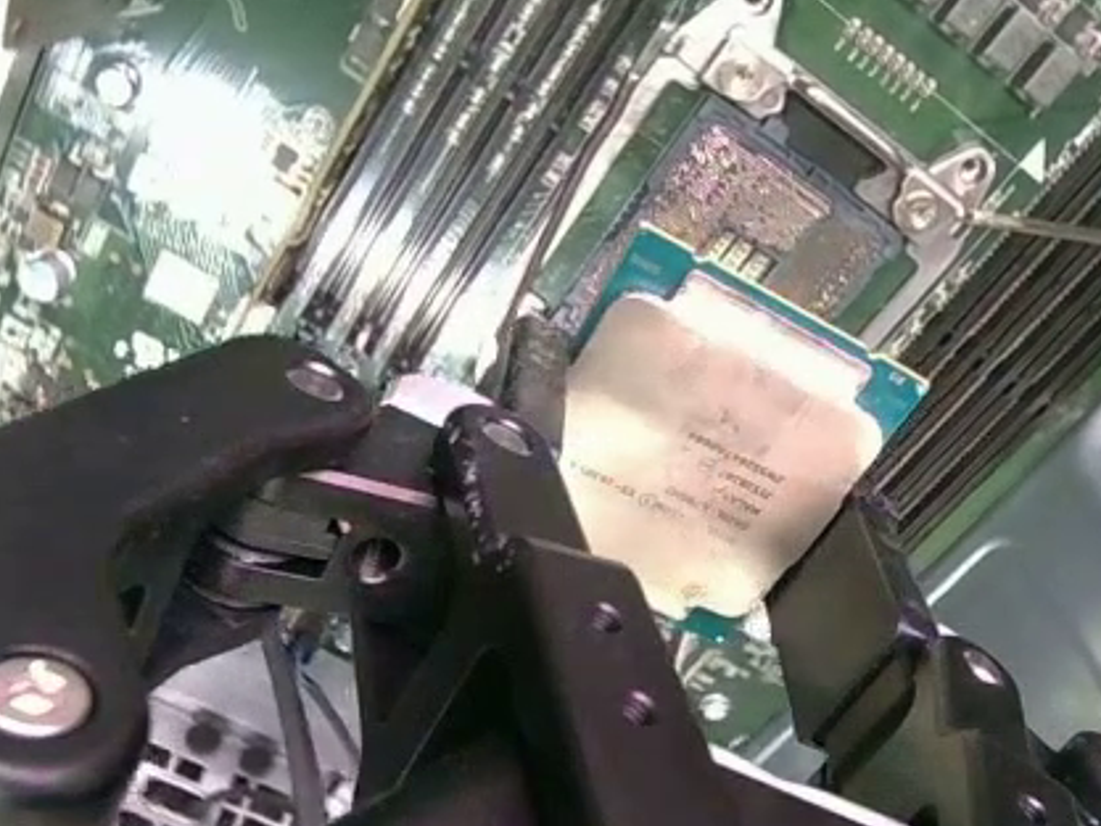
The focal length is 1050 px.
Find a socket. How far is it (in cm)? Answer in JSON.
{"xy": [769, 186], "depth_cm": 21.2}
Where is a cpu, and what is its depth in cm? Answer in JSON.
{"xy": [716, 478], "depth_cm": 14.4}
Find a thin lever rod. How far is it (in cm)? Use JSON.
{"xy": [1099, 236], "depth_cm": 22.0}
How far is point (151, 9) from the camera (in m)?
0.20
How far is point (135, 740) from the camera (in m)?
0.06
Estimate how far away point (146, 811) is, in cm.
29.7
